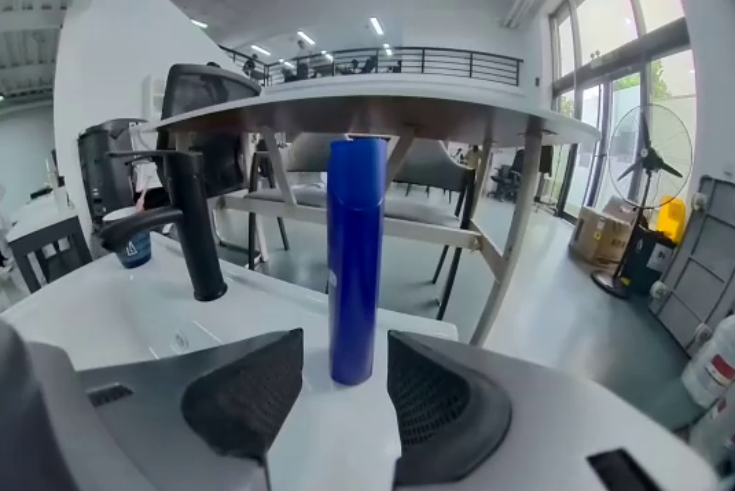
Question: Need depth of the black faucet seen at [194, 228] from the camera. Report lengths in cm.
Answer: The camera is 19.2 centimetres from the black faucet seen at [194, 228].

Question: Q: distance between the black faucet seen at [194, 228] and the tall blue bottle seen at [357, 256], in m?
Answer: approx 0.191 metres

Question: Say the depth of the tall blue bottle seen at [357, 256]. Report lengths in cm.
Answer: About 10.6 centimetres from the camera.

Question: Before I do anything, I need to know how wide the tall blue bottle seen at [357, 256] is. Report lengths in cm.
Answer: Best guess: 2.8 centimetres.

